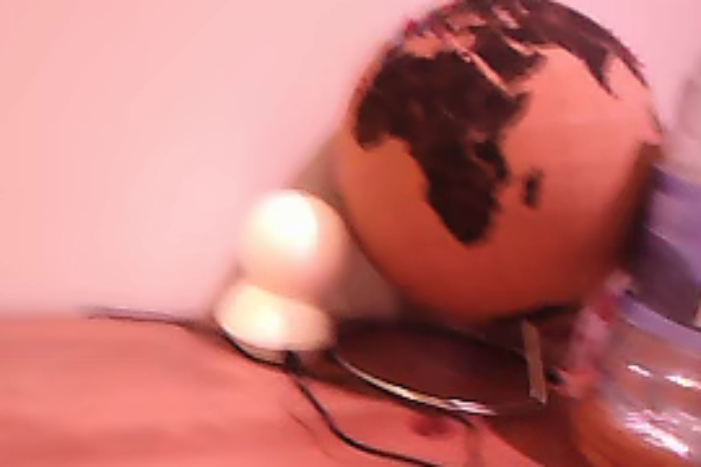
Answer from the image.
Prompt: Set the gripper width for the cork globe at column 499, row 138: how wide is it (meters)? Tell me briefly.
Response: Maybe 0.212 m.

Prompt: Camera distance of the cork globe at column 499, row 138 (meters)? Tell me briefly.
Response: I'd say 0.763 m.

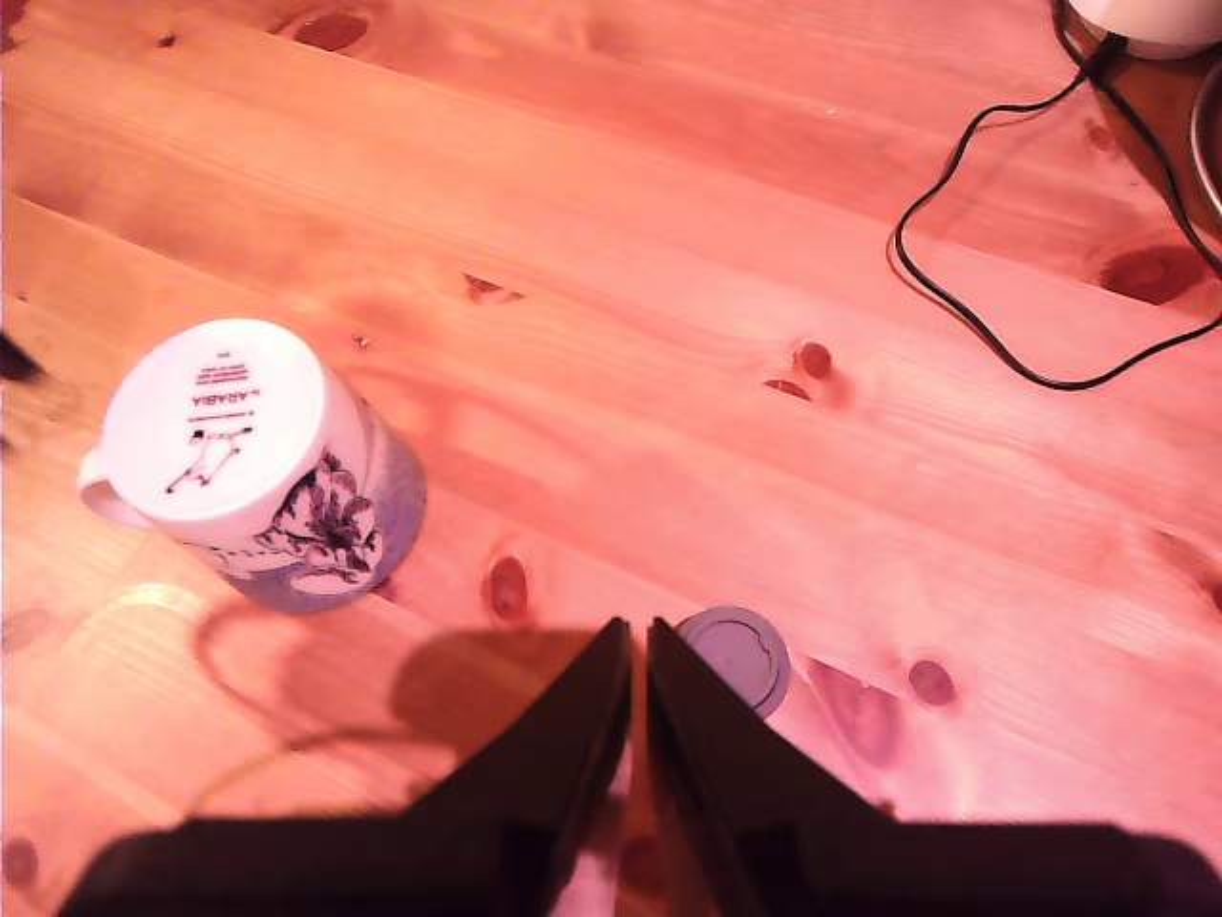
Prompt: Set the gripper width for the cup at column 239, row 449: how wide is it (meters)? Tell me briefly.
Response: Maybe 0.073 m.

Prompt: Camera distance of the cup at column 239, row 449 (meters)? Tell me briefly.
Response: I'd say 0.266 m.

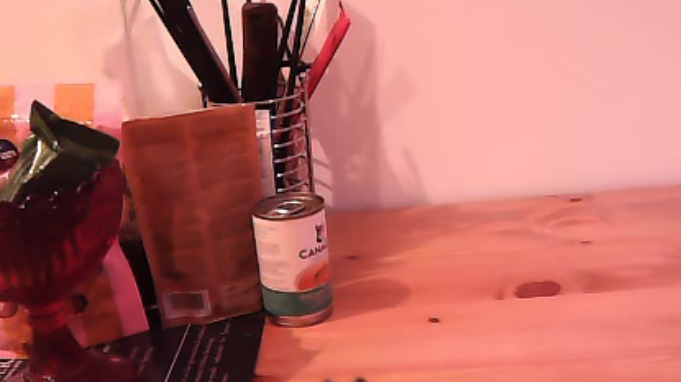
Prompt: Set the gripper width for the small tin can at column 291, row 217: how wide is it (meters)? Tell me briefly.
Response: Maybe 0.050 m.

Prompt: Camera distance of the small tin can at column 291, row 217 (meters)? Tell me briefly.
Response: I'd say 0.519 m.

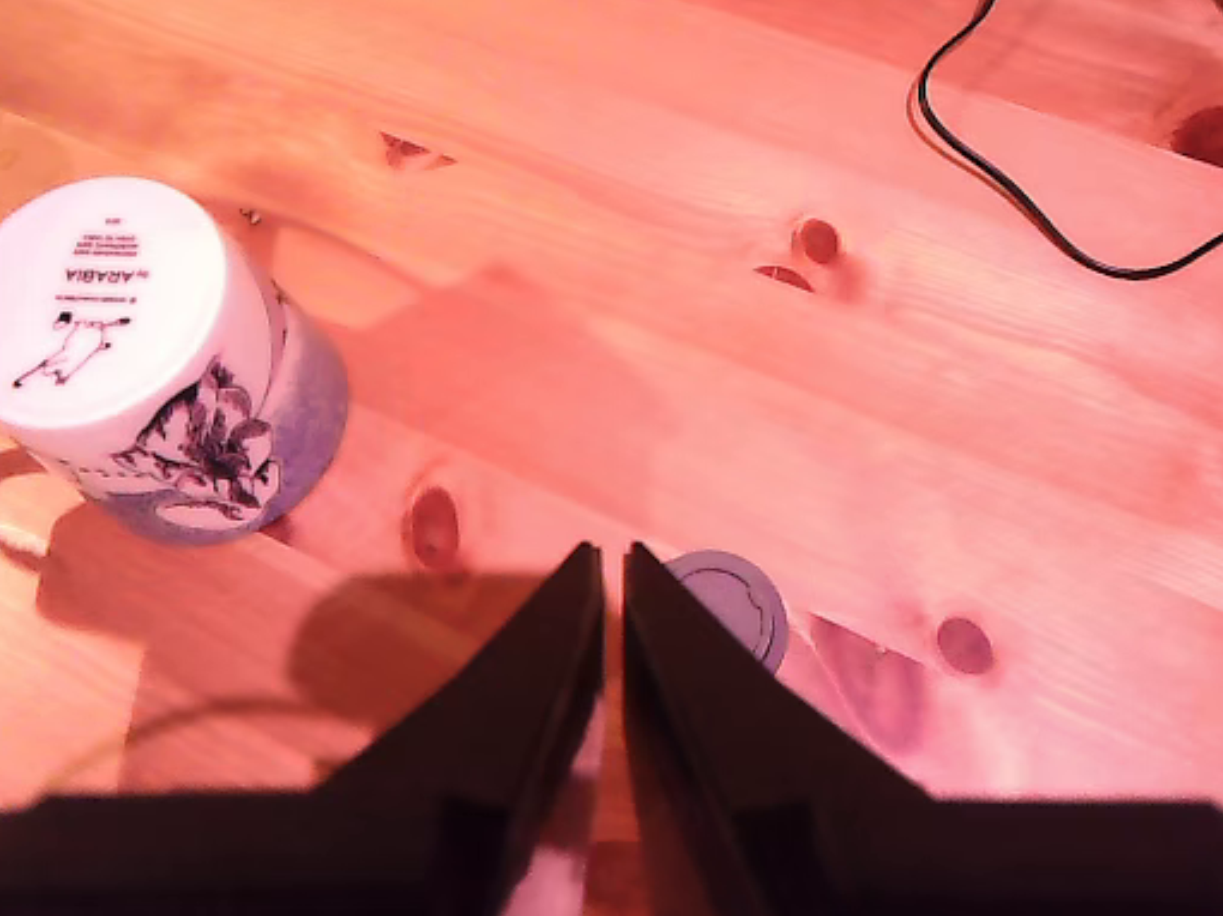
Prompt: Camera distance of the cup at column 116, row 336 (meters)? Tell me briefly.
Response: I'd say 0.267 m.

